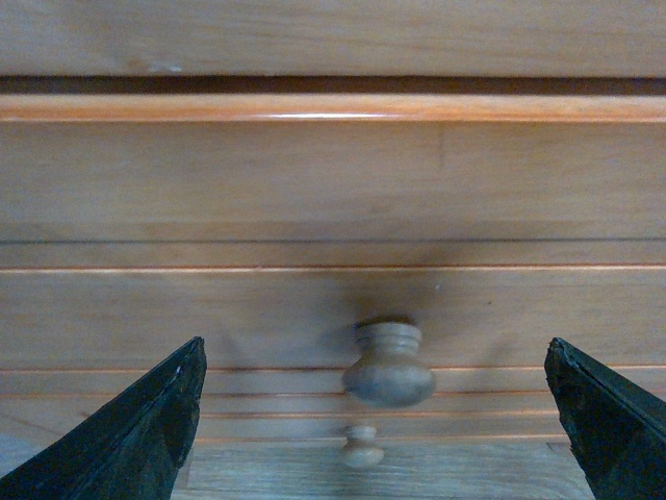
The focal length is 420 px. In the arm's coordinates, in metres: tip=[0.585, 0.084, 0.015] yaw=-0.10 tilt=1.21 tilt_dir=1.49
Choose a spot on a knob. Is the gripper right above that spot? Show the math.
Knob: at (388, 365)
Where the gripper would land: (365, 348)
Gap right in the picture ≈ 0.006 m
Gap up in the picture ≈ -0.002 m
Picture right, in the arm's axes = (cos(yaw), sin(yaw)) = (cos(-0.10), sin(-0.10)) = (0.995, -0.100)
Picture up, in the arm's axes = (-sin(yaw), cos(yaw)) = (0.100, 0.995)
Move = gap right * picture right + gap up * picture up = 0.006 * (0.995, -0.100) + (-0.002) * (0.100, 0.995) = (0.006, -0.003) m
Target = tip + move = (0.585, 0.084) + (0.006, -0.003) = (0.591, 0.081) m
Distance to move = sqrt(0.006^2 + (-0.003)^2) = 0.007 m
Lined up (within 0.02 m)? 0.007 < 0.02, so yes
